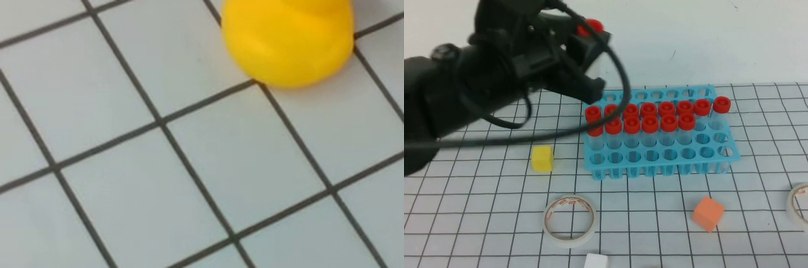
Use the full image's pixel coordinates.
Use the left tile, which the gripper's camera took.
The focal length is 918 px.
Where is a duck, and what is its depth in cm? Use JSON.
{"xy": [293, 0], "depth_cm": 30.4}
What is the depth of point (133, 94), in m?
0.316
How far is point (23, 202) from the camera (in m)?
0.292
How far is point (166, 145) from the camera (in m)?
0.308
